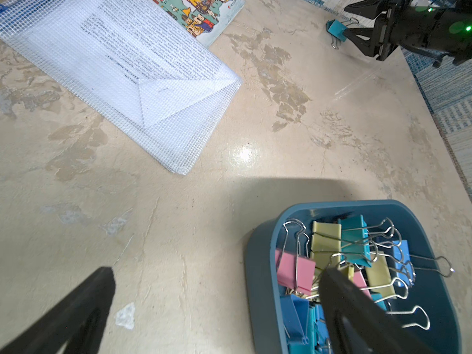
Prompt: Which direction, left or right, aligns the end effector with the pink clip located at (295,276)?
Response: Right

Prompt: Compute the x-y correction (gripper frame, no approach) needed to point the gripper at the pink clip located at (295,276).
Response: Right 7.3 cm; down 10.8 cm

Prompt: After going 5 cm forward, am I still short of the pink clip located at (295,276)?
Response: Yes

